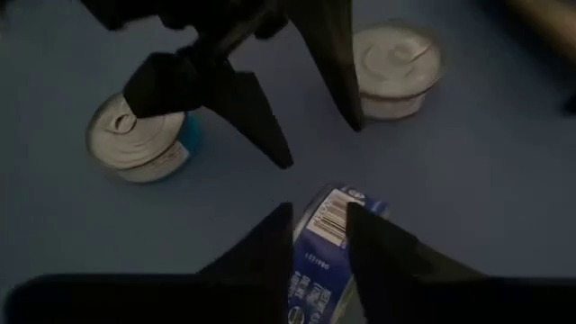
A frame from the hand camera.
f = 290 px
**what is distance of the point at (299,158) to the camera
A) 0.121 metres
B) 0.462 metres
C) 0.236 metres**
C)

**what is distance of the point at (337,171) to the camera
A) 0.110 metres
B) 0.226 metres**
B)

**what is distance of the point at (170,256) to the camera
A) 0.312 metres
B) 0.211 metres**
B)

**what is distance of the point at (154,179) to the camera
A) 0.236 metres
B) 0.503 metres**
A)

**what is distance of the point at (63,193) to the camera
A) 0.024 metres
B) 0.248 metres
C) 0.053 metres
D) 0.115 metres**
B)

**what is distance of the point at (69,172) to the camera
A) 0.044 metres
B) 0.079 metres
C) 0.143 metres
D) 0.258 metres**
D)

